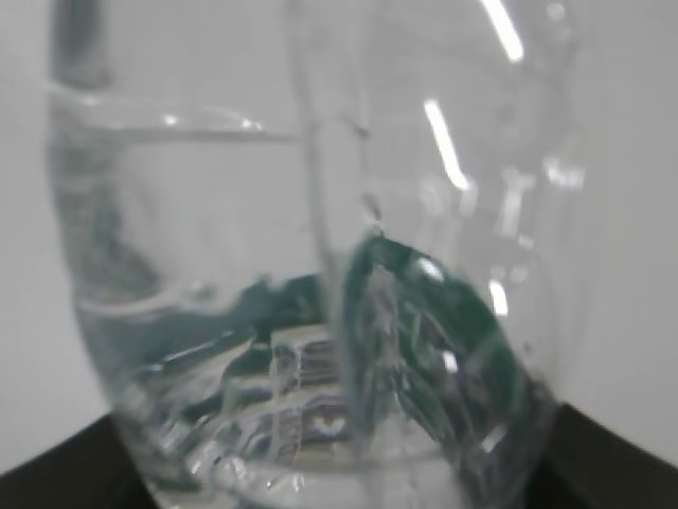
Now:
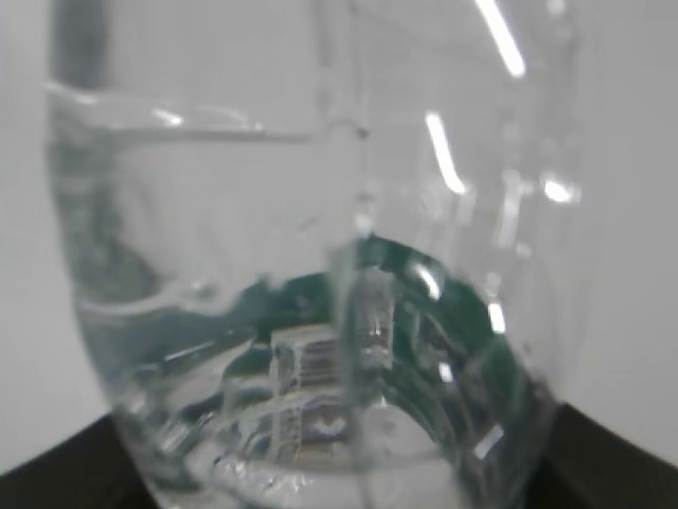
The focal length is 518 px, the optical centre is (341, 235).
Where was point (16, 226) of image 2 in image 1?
[23, 239]
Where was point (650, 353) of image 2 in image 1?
[661, 340]
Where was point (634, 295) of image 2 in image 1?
[642, 282]
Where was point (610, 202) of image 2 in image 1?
[614, 189]
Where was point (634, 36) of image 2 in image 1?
[630, 21]
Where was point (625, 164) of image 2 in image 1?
[628, 151]
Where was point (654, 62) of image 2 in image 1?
[652, 46]
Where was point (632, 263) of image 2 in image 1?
[639, 250]
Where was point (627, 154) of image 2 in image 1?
[629, 140]
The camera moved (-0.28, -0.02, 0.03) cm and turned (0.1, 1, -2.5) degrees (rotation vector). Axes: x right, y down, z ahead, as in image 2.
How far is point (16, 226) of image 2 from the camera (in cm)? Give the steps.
In image 1: (23, 239)
Lens distortion: small
Corrected for the turn = (23, 239) rotated by (-0.1, -1, 2.5) degrees = (11, 226)
Parallax in x = 11 − 16 = -5 px, too small to triangulate
Estimated depth ≈ 27.4 cm
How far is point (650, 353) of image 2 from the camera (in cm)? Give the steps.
In image 1: (661, 340)
Lens distortion: small
Corrected for the turn = (661, 340) rotated by (-0.1, -1, 2.5) degrees = (644, 353)
Parallax in x = 644 − 650 = -6 px, too small to triangulate
Estimated depth ≈ 26.9 cm
